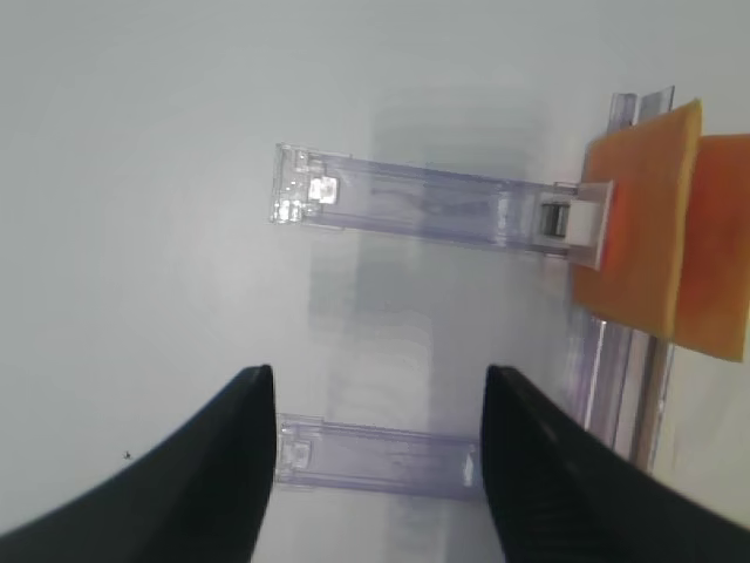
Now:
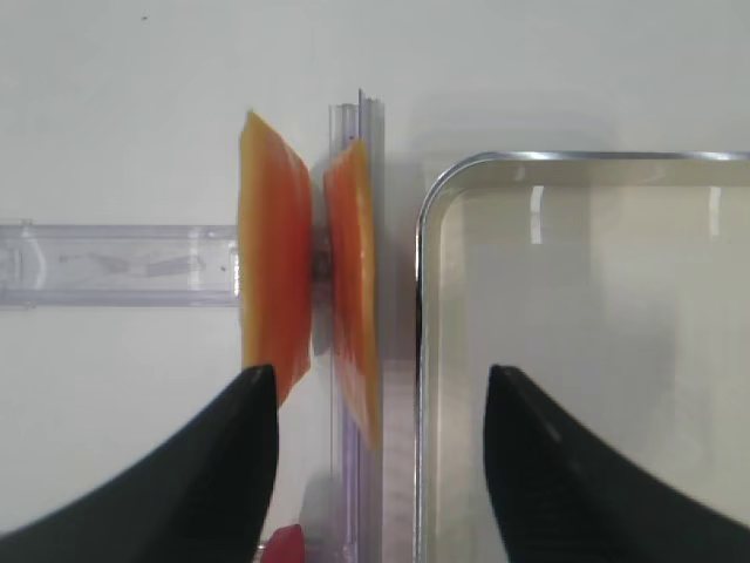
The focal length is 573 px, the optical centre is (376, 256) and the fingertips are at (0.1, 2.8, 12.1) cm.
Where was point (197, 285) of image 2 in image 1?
[488, 229]
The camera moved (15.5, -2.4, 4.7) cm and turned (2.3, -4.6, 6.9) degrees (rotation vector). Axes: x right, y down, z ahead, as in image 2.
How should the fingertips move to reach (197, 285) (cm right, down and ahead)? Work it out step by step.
Same point in image 1: (488, 229)
Lens distortion: small
With the camera's turn undone = (488, 229) rotated by (-2.3, 4.6, -6.9) degrees = (534, 235)
Disparity in x = 534 - 197 = 337 px
Pixels from centre = 534 - 376 = 158 px
Depth = (focal length * move right - pixels from centre * move ahead) / disparity = (573 * 15.5 - 158 * 4.7) / 337 = (8881.5 - 742.6) / 337 = 8138.9 / 337 = 24.2 cm
Right of the camera = (x - centre x) * depth / focal length = (197 - 376) * 24.2 / 573 = -7.6 cm
Down from the camera = (y - centre y) * depth / focal length = (285 - 256) * 24.2 / 573 = 1.2 cm
Offset = (right, down, depth) - fingertips = (-7.6, 1.2, 24.2) - (0.1, 2.8, 12.1) = (-7.7, -1.6, 12.1) cm
Is that point where the fingertips would close? no
